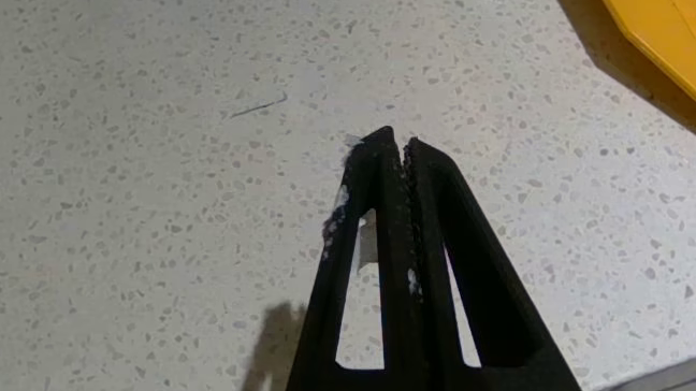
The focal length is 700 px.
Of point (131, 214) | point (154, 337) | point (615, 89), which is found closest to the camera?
point (154, 337)

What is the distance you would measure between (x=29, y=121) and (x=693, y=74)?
27.6cm

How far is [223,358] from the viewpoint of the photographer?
258 mm

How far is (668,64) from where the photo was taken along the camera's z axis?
28.2 centimetres

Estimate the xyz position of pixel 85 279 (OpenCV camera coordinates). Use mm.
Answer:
(-101, 32, 270)

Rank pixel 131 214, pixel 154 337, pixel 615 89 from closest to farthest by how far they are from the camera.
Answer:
pixel 154 337 → pixel 131 214 → pixel 615 89

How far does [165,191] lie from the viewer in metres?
0.286

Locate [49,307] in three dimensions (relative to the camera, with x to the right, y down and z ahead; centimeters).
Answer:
(-11.3, 4.2, 26.5)

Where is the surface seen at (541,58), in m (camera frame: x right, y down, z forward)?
(0.086, -0.061, 0.314)

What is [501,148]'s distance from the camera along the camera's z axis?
0.295 metres

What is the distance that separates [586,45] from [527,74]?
0.107 ft

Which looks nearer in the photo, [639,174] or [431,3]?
[639,174]

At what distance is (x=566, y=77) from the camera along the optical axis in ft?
1.015

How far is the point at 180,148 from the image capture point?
294 mm

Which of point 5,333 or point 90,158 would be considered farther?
point 90,158

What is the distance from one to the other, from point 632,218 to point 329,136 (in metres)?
0.126

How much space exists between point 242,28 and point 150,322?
5.48 inches

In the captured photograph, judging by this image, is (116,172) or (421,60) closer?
(116,172)

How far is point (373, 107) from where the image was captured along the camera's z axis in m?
0.303

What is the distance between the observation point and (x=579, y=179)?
28.8 centimetres

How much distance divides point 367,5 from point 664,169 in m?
0.148

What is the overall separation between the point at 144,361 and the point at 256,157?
9.2 cm

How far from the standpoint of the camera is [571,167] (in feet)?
0.954
